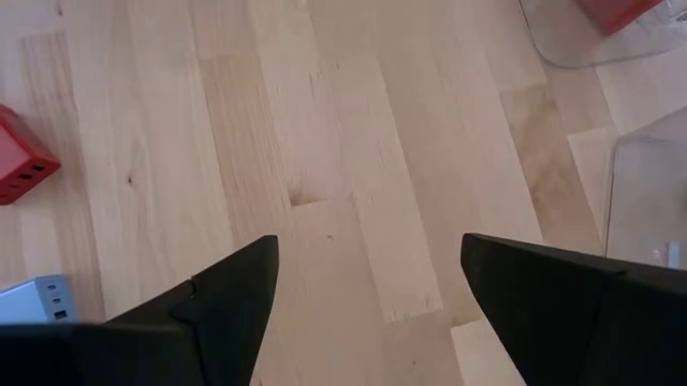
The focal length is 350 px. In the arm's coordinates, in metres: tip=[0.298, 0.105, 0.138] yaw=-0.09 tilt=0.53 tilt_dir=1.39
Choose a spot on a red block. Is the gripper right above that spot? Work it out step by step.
Red block: pixel (29, 164)
Going straight down, the gripper lands at: (345, 251)
Offset right in the image ≈ -0.213 m
Offset up in the image ≈ 0.055 m
Image right, in the arm's axes = (cos(yaw), sin(yaw)) = (cos(-0.09), sin(-0.09)) = (0.996, -0.090)
Image up, in the arm's axes = (-sin(yaw), cos(yaw)) = (0.090, 0.996)
Move = offset right × image right + offset up × image up = -0.213 × (0.996, -0.090) + 0.055 × (0.090, 0.996) = (-0.207, 0.074) m
Goal = tip + move = (0.298, 0.105) + (-0.207, 0.074) = (0.091, 0.179) m
Distance to move = √((-0.207)² + 0.074²) = 0.220 m
Lined up (within 0.02 m)? 0.220 ≥ 0.02, so no
